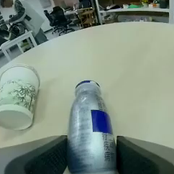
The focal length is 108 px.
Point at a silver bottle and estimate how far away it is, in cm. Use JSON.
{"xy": [91, 135], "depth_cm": 8.8}
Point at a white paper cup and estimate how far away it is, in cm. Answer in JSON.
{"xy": [18, 96], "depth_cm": 13.9}
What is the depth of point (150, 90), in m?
0.148
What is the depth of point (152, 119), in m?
0.117
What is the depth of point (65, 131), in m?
0.134
